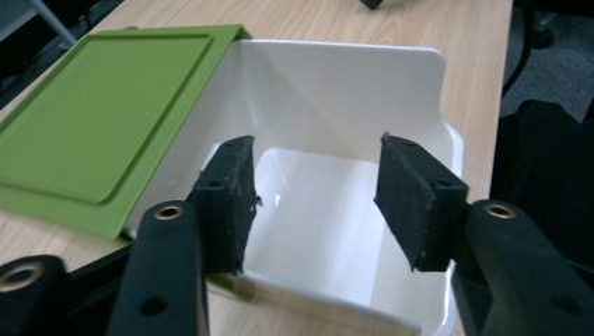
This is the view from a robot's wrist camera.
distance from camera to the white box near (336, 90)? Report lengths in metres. 0.204 m.
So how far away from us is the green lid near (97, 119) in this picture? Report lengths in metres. 0.161 m.
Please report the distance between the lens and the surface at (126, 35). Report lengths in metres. 0.201 m.
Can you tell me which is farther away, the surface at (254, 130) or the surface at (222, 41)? The surface at (254, 130).
